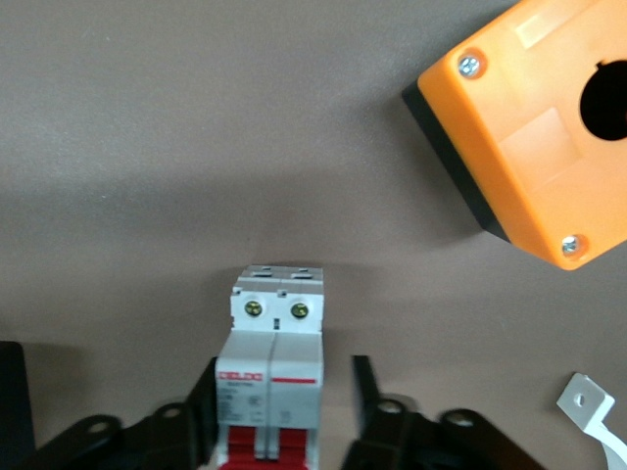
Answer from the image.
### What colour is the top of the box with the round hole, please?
Orange

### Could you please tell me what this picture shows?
A black robot gripper is positioned around a white electrical device on a grey surface, with a box and a small bracket-like part nearby.

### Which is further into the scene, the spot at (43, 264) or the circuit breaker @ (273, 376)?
The spot at (43, 264) is the farther one.

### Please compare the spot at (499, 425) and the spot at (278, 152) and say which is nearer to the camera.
Closer: the spot at (278, 152)

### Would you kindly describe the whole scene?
The view looks down on a plain grey surface, with black gripper fingers reaching in from the bottom edge on either side of a two-pole electrical device. A box with a round hole and visible screws is partly in view at the upper right. A small pale part with a hole in it sits at the lower right edge.

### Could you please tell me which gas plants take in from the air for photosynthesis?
Plants take in carbon dioxide for photosynthesis.

